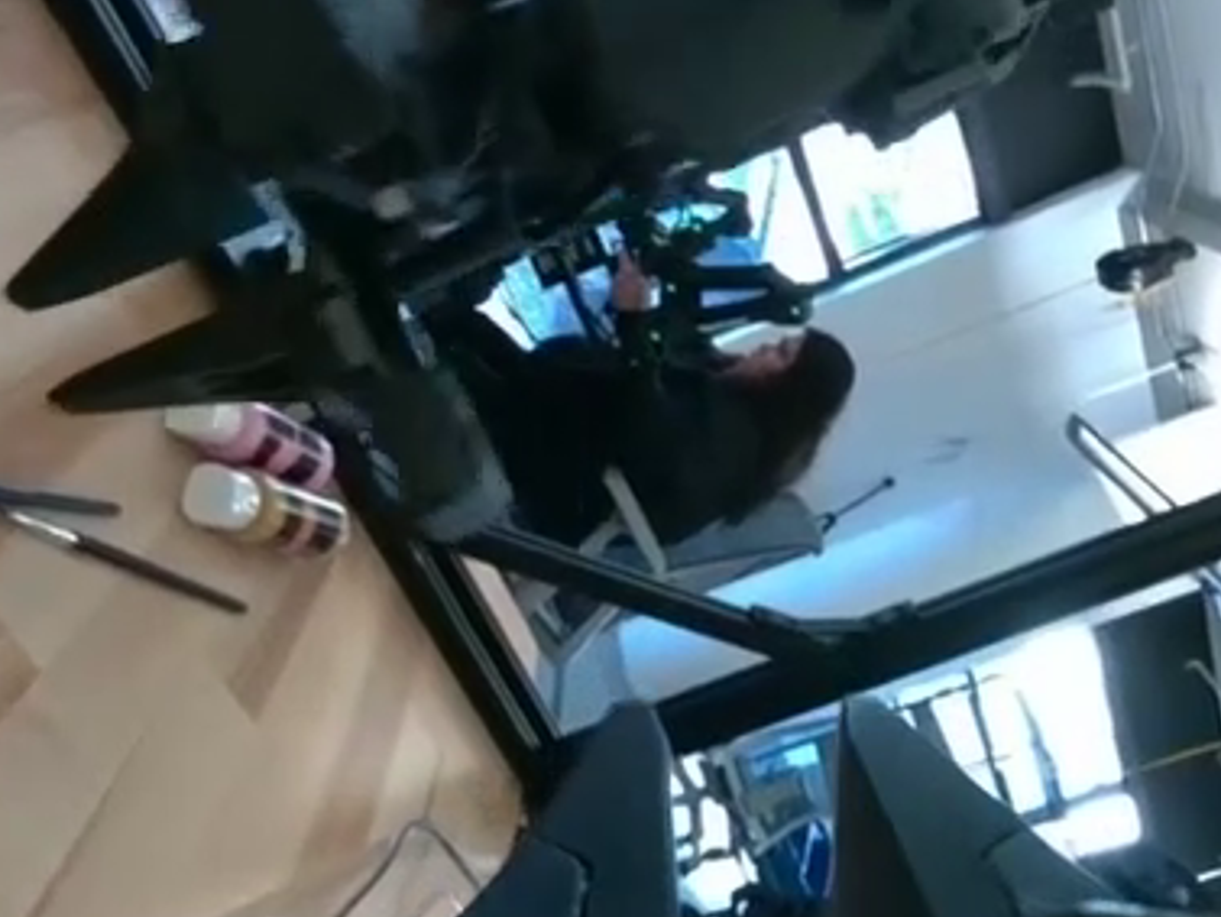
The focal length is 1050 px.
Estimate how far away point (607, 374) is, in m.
2.231
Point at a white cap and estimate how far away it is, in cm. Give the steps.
Pixel: (225, 494)
Opposite edges: (185, 487), (262, 512)
Span in pixels = sqrt((262 - 185)^2 + (512 - 487)^2) = 81 px
True span ≈ 3.4 cm
Distance from the camera = focal length * true span / span in pixels = 1050 * 3.4 / 81 = 44.1 cm
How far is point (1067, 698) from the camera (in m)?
4.748
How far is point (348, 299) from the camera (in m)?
0.260
